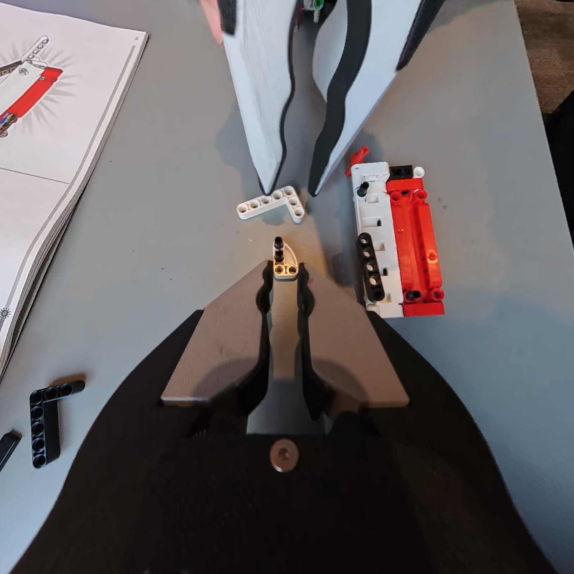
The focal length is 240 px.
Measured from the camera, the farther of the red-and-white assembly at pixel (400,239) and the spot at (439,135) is the spot at (439,135).
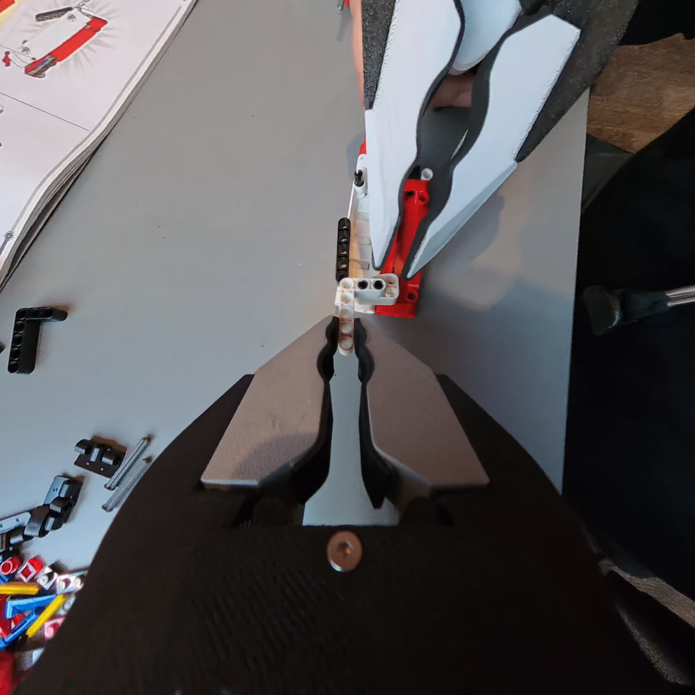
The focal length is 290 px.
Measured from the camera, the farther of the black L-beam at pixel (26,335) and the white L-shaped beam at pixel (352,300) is the black L-beam.
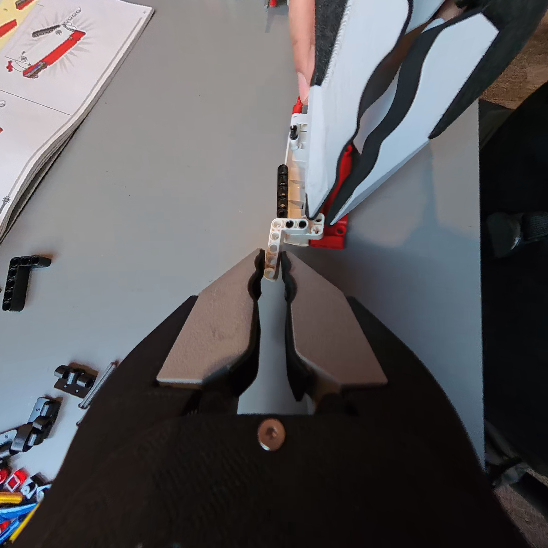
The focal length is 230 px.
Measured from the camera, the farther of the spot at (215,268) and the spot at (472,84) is the spot at (215,268).
